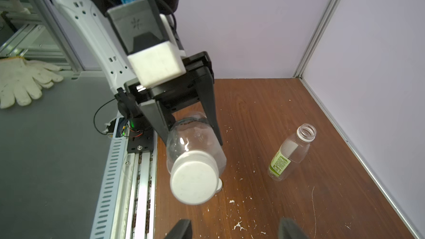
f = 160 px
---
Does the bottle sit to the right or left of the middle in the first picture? right
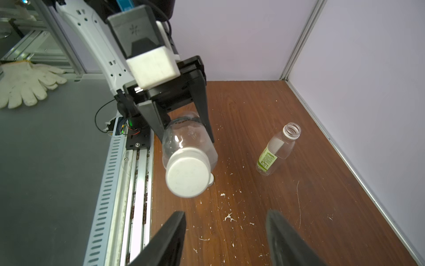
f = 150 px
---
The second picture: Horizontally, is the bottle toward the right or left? right
